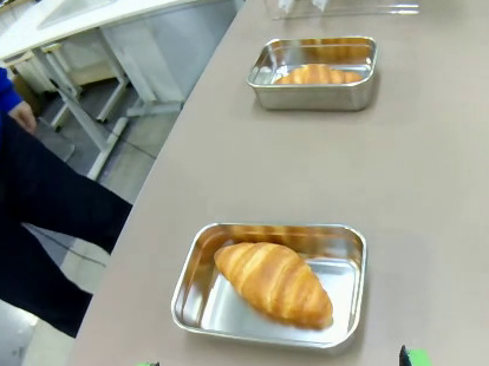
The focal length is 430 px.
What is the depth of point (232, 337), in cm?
41.8
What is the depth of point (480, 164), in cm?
48.3
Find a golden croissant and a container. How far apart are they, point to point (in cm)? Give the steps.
Golden croissant: pixel (267, 273), depth ≈ 42.2 cm
Container: pixel (207, 306), depth ≈ 46.7 cm
Difference in the image plane ≈ 7.8 cm
Depth difference = 46.7 - 42.2 = 4.5 cm
Total distance = sqrt(difference in the image plane^2 + depth difference^2) = sqrt(7.8^2 + 4.5^2) = 9.0 cm
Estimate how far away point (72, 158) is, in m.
2.202
